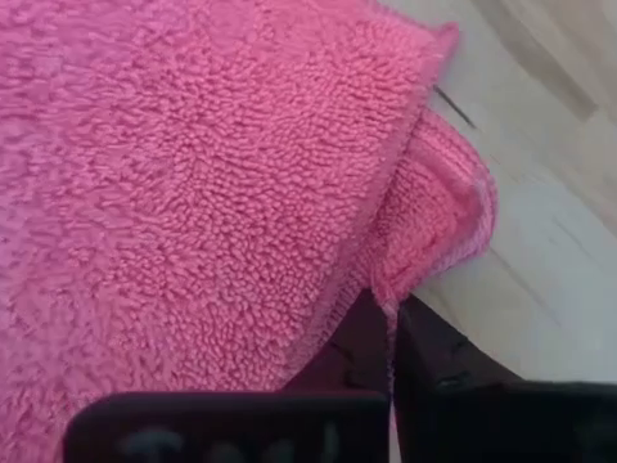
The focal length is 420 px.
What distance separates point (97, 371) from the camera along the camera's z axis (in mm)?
112

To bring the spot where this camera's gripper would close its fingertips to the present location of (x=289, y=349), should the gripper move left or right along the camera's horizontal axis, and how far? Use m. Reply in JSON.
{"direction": "left", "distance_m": 0.023}

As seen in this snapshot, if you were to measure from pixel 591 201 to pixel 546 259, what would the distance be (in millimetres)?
21

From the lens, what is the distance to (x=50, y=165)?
11.2cm

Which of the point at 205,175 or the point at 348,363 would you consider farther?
the point at 205,175

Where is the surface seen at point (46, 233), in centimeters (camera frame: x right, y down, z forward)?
(-6.7, 0.1, 11.2)

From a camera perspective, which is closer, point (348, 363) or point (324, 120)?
point (348, 363)

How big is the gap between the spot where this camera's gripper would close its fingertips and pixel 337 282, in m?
0.012

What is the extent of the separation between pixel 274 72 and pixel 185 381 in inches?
3.33

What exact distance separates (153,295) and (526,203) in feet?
0.344

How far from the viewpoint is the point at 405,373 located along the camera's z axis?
0.249 feet

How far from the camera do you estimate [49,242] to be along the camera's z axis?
0.368 ft

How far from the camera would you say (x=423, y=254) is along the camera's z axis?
0.108m

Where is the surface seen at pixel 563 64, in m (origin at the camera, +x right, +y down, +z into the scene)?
(0.073, -0.047, 0.113)

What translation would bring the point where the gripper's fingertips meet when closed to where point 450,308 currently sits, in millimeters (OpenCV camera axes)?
(22, 2, 7)

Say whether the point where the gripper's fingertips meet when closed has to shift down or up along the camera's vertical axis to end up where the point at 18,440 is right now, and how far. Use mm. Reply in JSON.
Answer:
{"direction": "down", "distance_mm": 35}

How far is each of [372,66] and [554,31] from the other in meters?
0.055

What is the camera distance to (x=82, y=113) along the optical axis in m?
0.112

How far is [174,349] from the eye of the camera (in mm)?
112

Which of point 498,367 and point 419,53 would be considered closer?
point 498,367

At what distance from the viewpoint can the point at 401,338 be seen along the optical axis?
78mm

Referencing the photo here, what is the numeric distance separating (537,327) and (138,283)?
0.110 meters

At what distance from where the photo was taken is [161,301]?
0.367 ft

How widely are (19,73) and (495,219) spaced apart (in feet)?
0.430

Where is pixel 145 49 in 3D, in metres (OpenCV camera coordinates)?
(-0.042, -0.047, 0.112)
